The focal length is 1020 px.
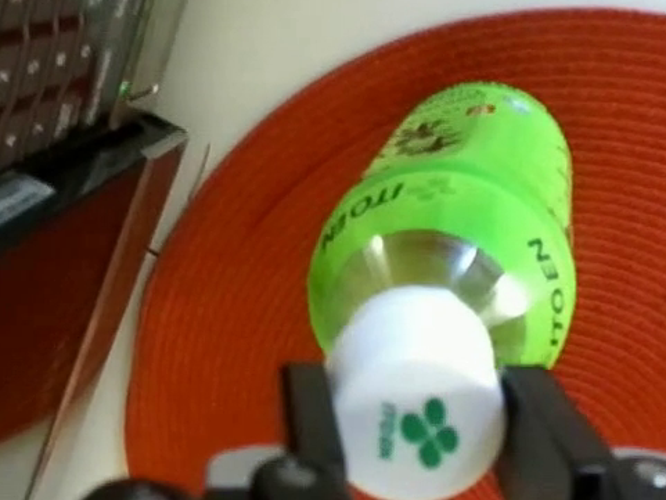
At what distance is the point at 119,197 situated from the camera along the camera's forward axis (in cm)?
35.1

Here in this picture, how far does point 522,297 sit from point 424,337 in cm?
3.8

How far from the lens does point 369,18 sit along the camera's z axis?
388mm

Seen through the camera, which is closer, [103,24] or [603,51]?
[103,24]

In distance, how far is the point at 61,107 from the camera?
30.6 centimetres

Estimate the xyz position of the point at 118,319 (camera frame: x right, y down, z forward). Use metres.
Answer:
(-0.090, 0.029, 0.417)

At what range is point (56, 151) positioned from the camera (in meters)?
0.319

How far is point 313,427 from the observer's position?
142 mm

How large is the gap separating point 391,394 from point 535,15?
9.68 inches

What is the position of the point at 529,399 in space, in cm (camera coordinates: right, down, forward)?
(3.0, 2.3, 15.7)

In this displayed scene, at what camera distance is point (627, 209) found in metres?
0.389

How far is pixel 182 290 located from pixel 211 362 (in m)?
0.035

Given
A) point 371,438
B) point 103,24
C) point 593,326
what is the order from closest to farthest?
1. point 371,438
2. point 103,24
3. point 593,326

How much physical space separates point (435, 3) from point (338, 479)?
0.284 meters

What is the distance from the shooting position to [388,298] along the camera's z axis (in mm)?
175

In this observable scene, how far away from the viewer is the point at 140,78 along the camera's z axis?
0.368 m

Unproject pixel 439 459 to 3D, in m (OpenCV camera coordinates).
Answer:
(0.017, 0.034, 0.163)

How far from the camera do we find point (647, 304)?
0.398 m

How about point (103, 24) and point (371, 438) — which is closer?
point (371, 438)

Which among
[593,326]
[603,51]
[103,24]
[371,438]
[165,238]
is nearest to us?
[371,438]

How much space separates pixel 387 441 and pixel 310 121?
252 millimetres
